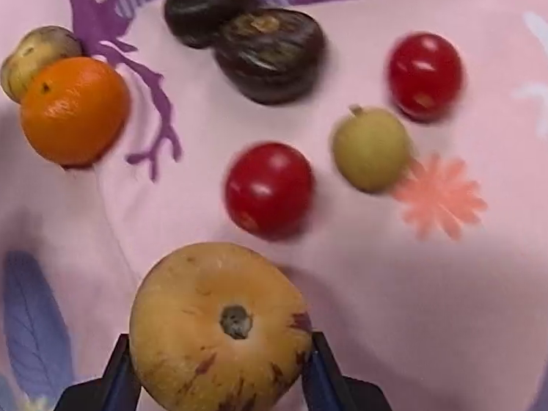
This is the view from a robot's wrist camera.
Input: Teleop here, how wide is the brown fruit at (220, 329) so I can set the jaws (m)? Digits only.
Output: 0.045
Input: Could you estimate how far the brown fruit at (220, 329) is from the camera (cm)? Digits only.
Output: 10.2
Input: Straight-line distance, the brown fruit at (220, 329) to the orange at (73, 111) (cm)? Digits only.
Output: 10.3
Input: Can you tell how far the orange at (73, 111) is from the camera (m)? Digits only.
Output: 0.158
